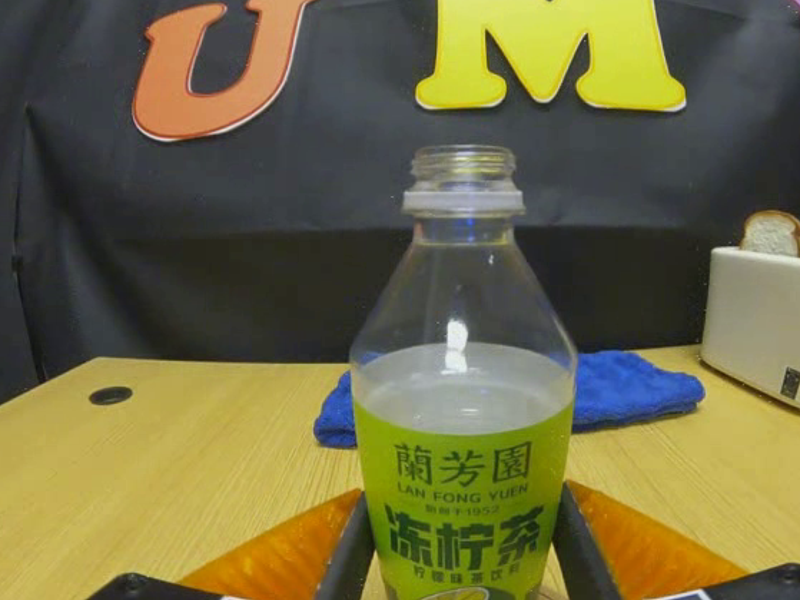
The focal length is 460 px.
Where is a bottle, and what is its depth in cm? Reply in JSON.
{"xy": [462, 411], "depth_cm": 9.7}
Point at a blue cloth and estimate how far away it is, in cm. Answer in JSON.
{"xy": [608, 394], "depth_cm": 35.6}
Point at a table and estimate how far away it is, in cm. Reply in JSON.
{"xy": [115, 483], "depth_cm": 23.9}
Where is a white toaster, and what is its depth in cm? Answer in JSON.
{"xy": [794, 325], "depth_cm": 33.5}
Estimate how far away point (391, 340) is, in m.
0.11
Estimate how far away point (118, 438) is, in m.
0.31
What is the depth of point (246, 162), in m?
0.51
